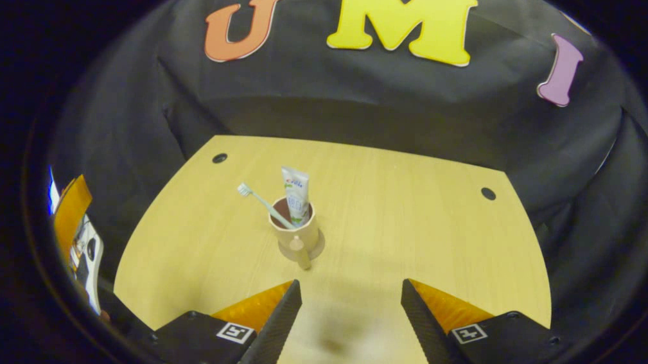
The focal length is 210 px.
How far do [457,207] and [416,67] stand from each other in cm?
41.3

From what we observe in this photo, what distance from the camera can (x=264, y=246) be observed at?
396mm

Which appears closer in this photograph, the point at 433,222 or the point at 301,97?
the point at 433,222

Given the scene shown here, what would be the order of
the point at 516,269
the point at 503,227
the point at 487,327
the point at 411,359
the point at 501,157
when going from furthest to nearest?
the point at 501,157 → the point at 503,227 → the point at 516,269 → the point at 411,359 → the point at 487,327

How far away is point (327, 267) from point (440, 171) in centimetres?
45.3

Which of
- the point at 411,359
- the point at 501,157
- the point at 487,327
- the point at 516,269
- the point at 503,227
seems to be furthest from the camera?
the point at 501,157

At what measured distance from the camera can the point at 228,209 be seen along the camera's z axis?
18.87 inches

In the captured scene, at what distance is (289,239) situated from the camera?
31.1 centimetres

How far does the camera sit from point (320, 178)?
0.554 m

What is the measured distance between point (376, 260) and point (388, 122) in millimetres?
418

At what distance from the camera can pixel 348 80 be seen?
502mm

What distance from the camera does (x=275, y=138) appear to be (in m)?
0.738

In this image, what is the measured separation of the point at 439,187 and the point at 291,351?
552 mm

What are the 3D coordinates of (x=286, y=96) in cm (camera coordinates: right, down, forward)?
(-11.7, -29.3, 58.6)

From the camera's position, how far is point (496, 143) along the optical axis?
46.6cm

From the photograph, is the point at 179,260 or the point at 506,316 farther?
the point at 179,260

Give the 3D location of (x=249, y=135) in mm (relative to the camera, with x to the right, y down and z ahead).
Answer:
(-286, -209, 762)

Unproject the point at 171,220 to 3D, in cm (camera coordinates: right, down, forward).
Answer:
(-42.0, 9.6, 45.3)

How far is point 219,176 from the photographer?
58.5cm

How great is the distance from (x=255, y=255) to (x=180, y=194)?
14.31 inches

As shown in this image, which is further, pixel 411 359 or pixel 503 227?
pixel 503 227

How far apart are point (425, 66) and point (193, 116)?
788 millimetres

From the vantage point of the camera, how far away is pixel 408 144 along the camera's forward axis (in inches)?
23.38
